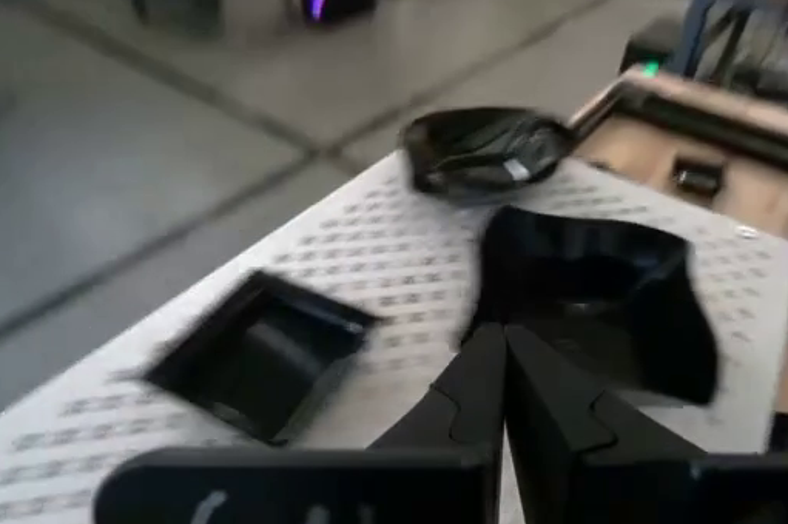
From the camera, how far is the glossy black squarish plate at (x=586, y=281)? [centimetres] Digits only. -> 22.1
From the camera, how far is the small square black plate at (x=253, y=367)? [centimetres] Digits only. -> 18.1
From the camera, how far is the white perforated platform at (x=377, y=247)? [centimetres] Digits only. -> 24.8
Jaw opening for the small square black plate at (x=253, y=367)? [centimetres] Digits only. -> 5.6
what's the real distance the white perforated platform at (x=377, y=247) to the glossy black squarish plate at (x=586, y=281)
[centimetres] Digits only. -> 10.2
